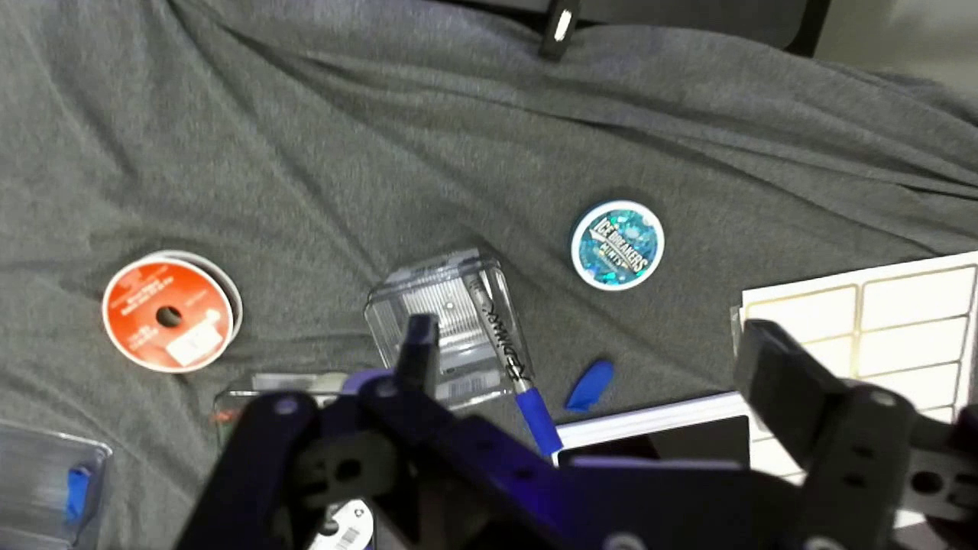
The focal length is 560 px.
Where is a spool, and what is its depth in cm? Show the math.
Location: (171, 300)
Opposite edges: (120, 270), (223, 352)
Size in the image = √((223 - 120)² + (352 - 270)²) = 132 px
Physical size ≈ 10.3 cm
Distance = focal length · physical size / size in the image = 560 · 10.3 / 132 = 43.7 cm
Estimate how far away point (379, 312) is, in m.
0.399
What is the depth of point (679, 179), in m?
0.463
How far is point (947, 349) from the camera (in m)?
0.533
